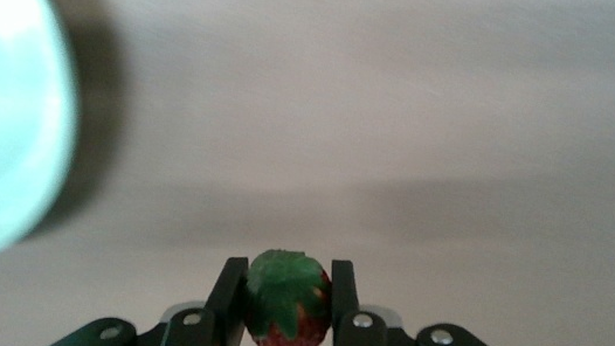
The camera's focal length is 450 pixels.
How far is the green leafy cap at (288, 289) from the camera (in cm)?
13.4
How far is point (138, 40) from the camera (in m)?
0.219
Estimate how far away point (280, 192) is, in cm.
23.5
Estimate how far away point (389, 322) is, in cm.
13.0
